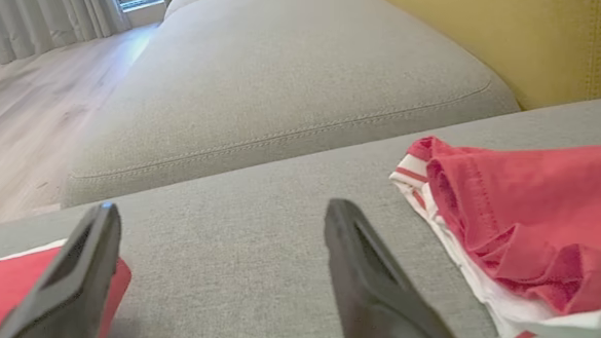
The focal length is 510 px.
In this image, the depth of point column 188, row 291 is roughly 0.271 m.
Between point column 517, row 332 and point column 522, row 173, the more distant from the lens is point column 522, row 173.
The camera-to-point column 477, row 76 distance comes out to 0.613 m.
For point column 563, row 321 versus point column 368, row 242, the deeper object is point column 563, row 321.
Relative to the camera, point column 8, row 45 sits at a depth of 3.451 m.
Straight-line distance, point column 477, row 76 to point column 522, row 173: 0.374 m.
